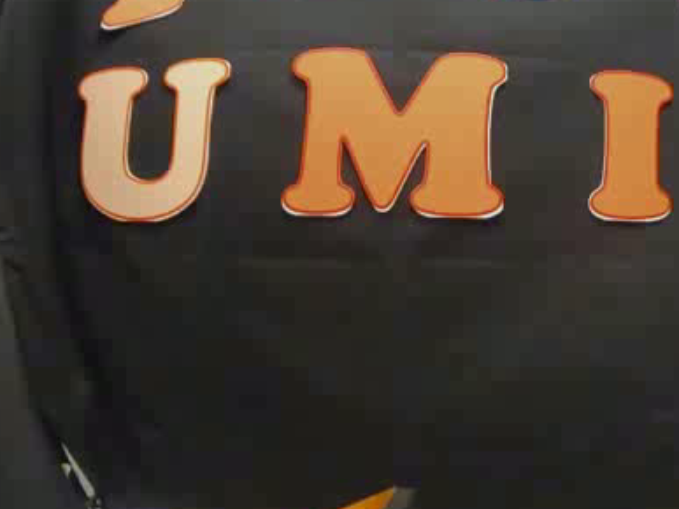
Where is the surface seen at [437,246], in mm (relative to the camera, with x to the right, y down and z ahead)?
(176, -16, 1029)

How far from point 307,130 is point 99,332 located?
2.126ft

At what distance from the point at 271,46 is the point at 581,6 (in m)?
0.653

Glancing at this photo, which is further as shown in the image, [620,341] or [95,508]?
[95,508]

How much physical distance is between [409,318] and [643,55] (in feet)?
2.606

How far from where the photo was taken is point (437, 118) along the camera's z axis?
40.57 inches

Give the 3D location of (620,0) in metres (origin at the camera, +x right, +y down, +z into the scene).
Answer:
(0.563, -0.655, 1.039)

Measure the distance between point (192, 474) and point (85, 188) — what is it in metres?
0.707

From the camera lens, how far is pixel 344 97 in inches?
41.26

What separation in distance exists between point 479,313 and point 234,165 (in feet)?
1.827

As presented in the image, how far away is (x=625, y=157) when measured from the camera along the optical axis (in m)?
1.008

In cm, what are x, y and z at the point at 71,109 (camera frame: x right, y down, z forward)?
(-63.2, -35.1, 115.5)

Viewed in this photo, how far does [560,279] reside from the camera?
100.9cm

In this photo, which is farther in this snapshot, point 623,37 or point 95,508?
point 95,508

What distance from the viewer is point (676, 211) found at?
0.993 meters

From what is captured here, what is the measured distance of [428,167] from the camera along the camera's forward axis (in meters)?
1.027

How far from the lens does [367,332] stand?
1047 mm

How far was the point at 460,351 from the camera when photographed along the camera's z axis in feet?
3.373

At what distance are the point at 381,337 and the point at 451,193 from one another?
12.82 inches

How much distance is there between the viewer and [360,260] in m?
1.043
